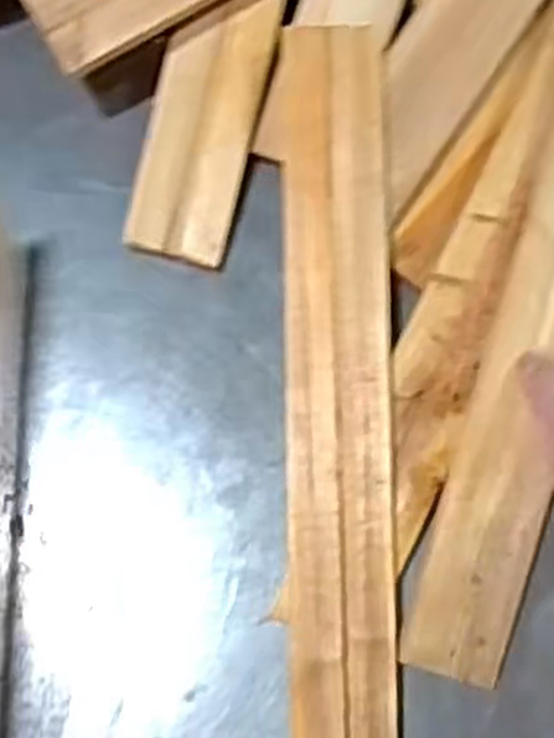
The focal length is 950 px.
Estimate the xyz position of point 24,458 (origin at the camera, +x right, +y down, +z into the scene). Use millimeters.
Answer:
(-149, 54, 574)

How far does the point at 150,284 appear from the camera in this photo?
59.5cm

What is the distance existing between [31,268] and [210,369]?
0.399 feet

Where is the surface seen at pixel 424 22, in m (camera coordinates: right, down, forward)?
(0.089, -0.206, 0.585)

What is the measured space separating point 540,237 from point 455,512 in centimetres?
17.0

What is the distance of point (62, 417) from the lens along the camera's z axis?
0.580 meters

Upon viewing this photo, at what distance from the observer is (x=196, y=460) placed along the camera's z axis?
22.84 inches

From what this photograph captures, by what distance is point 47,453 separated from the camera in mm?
576

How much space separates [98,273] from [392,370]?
18.8 centimetres

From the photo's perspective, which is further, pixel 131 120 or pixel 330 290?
pixel 131 120

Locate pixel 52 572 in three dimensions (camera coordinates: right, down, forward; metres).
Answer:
(-0.132, 0.120, 0.564)

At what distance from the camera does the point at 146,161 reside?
0.591 m

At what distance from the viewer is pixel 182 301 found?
1.950 feet

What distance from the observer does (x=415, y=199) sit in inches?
23.35

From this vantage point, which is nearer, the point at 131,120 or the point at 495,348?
the point at 495,348

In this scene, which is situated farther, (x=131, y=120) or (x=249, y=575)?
(x=131, y=120)

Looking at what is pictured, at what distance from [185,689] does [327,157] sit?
1.053 feet

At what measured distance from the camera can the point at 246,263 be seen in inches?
23.49

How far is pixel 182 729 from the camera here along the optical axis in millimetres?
543

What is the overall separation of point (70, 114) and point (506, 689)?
447 millimetres

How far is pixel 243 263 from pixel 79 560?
0.205 meters
